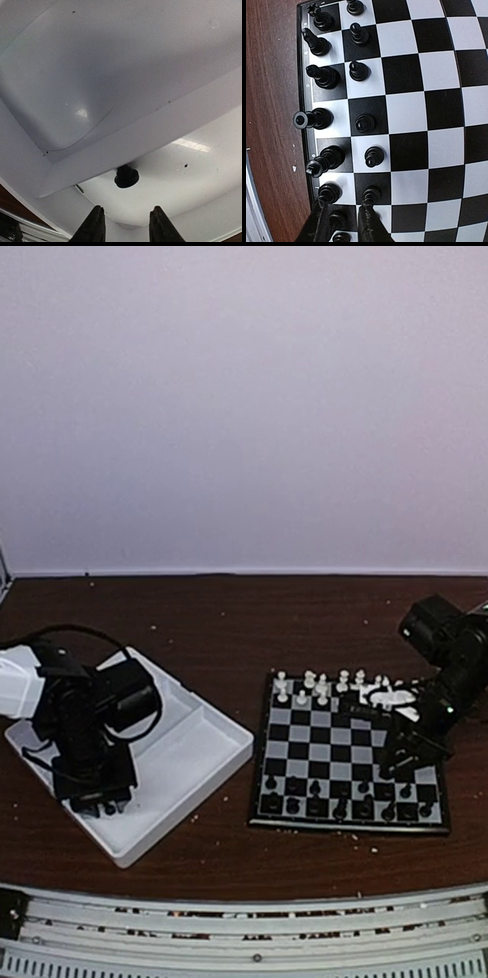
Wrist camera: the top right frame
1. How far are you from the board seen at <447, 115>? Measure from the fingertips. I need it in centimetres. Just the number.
10.4
